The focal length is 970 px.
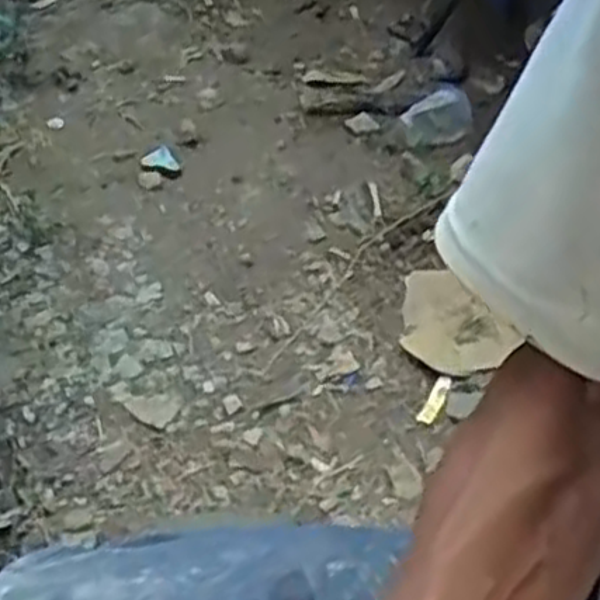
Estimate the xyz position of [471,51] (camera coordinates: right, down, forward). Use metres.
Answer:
(0.253, -0.368, 1.447)

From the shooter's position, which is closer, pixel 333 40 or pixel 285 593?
pixel 285 593

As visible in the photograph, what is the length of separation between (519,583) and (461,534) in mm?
30

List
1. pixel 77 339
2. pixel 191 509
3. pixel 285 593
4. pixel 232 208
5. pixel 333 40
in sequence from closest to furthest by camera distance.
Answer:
pixel 285 593, pixel 191 509, pixel 77 339, pixel 232 208, pixel 333 40

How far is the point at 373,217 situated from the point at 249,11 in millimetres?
557

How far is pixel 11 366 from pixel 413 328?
0.429 metres

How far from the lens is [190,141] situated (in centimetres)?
130.6

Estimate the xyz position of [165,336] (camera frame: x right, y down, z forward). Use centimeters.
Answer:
(-14.6, 4.0, 105.3)

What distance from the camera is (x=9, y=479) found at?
0.965 meters

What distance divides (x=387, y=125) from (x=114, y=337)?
0.518 metres

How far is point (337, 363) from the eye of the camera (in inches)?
40.49

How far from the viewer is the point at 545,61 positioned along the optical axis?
397 mm

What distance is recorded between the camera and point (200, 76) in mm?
1403

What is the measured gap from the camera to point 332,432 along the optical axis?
96.2 cm

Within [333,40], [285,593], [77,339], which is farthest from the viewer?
[333,40]

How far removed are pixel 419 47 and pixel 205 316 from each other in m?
0.629

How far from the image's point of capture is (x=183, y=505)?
0.906 m

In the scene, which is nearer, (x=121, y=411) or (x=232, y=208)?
(x=121, y=411)

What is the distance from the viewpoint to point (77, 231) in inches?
45.38

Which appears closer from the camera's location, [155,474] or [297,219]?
[155,474]

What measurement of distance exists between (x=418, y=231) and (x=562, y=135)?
2.614ft

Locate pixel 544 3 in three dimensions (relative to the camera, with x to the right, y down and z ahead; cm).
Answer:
(26.1, -31.7, 104.8)

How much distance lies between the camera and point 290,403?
0.985 m
